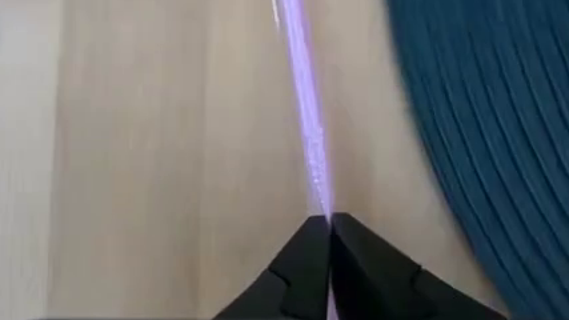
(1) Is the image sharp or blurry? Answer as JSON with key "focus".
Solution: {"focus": "blurry"}
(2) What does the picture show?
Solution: A black gripper is at a thin, shiny purple stick-like object above a light wooden surface, with a dark blue ribbed item with a curved edge on the right.
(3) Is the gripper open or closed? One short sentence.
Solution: The gripper looks closed, with its finger tips together.
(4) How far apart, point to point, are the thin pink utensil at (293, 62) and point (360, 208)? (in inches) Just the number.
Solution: 1.7
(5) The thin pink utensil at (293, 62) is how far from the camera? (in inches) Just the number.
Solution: 4.6
